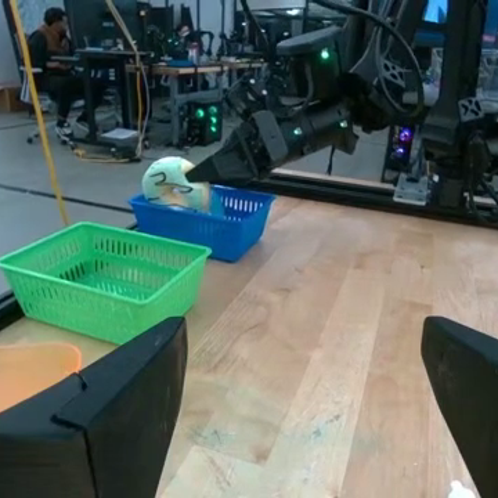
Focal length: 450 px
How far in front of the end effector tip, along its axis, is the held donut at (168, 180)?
about 42.4 cm
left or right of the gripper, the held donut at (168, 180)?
left
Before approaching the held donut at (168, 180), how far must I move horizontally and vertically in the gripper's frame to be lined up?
12.2 cm left; 4.3 cm down
